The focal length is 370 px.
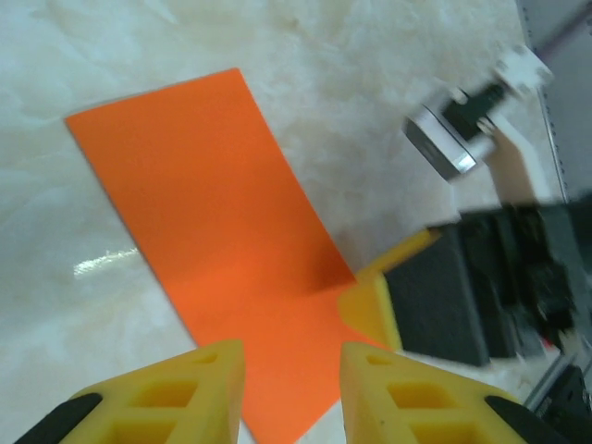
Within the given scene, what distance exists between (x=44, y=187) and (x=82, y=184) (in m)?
0.014

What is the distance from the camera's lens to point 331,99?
247 mm

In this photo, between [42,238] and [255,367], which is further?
[255,367]

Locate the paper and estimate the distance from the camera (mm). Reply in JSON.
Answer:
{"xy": [213, 214], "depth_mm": 188}

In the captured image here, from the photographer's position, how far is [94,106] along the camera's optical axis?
0.531 feet

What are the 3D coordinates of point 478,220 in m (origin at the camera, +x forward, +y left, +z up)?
(0.146, -0.076, 0.002)

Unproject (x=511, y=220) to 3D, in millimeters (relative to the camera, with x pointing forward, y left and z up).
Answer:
(145, -89, 2)

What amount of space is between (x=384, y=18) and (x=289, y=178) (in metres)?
0.173

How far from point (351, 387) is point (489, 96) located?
14.6 cm

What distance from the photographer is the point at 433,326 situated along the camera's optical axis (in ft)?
0.481

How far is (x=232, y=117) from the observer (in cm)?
20.1

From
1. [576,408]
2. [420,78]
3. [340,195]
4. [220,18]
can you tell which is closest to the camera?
[220,18]

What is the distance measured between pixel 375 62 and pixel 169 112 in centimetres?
17.3

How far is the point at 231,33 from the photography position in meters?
0.207

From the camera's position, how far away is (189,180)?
18.3cm

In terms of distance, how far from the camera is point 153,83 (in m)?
0.178

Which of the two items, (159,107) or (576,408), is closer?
(159,107)

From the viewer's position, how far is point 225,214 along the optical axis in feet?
0.631
